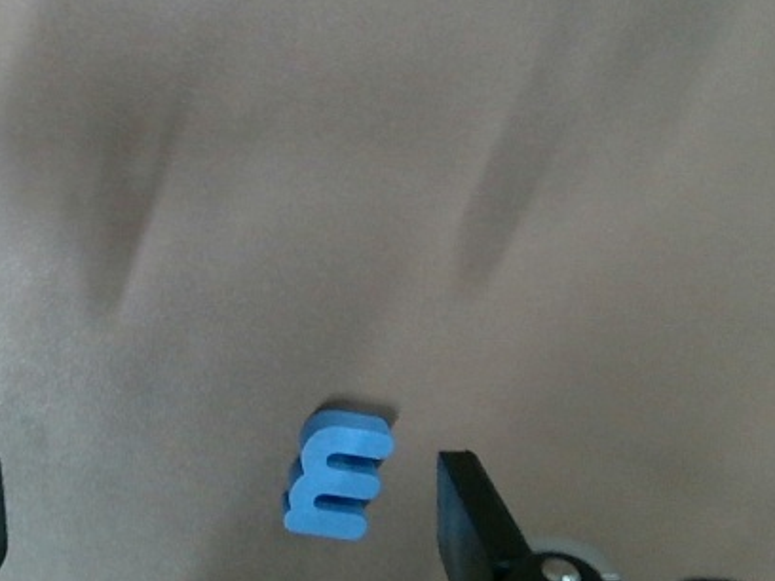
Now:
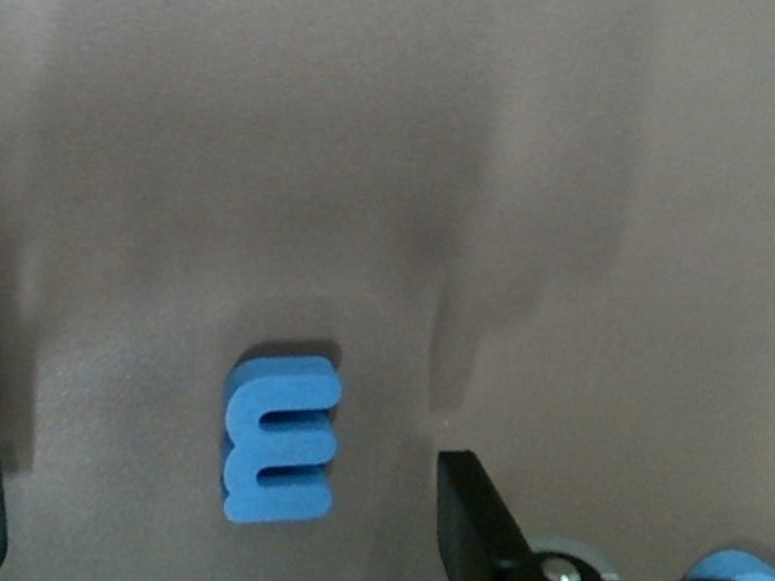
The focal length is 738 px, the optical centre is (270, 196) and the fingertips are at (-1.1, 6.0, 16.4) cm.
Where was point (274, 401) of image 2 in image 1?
[340, 446]
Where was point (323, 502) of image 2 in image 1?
[362, 527]
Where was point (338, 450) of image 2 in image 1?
[377, 490]
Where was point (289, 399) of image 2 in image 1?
[352, 446]
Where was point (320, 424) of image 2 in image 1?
[371, 469]
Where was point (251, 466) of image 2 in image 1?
[312, 491]
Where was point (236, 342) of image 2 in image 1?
[315, 389]
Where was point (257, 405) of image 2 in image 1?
[327, 446]
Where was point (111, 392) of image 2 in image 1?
[197, 413]
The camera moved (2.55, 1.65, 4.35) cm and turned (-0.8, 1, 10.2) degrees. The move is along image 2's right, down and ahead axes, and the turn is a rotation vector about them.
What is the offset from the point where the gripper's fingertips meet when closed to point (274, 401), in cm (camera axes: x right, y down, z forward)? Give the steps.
Match in image 1: (340, 446)
Lens distortion: small
Without the rotation = (340, 446) rotated by (0.8, -1, -10.2) degrees = (369, 419)
Disparity in x = 369 - 274 = 95 px
Pixels from centre = 369 - 270 = 99 px
Depth = (focal length × move right - pixels from centre × move ahead) / disparity = (738 × 2.55 - 99 × 4.35) / 95 = (1881.9 - 430.65) / 95 = 1451.25 / 95 = 15.3 cm
Right of the camera = (x - centre x) × depth / focal length = (274 - 270) × 15.3 / 738 = 0.1 cm
Down from the camera = (y - centre y) × depth / focal length = (401 - 196) × 15.3 / 738 = 4.2 cm
From the fingertips = (right, down, depth) - fingertips = (0.1, 4.2, 15.3) - (-1.1, 6.0, 16.4) = (1.2, -1.8, -1.1) cm
Between the fingers? no
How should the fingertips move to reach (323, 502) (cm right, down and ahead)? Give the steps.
Match in image 1: (362, 527)
Lens distortion: small
Without the rotation = (362, 527) rotated by (0.8, -1, -10.2) degrees = (404, 494)
Disparity in x = 404 - 323 = 81 px
Pixels from centre = 404 - 270 = 134 px
Depth = (focal length × move right - pixels from centre × move ahead) / disparity = (738 × 2.55 - 134 × 4.35) / 81 = (1881.9 - 582.9) / 81 = 1299 / 81 = 16.0 cm
Right of the camera = (x - centre x) × depth / focal length = (323 - 270) × 16.0 / 738 = 1.1 cm
Down from the camera = (y - centre y) × depth / focal length = (502 - 196) × 16.0 / 738 = 6.6 cm
From the fingertips = (right, down, depth) - fingertips = (1.1, 6.6, 16.0) - (-1.1, 6.0, 16.4) = (2.2, 0.6, -0.4) cm
Between the fingers? maybe
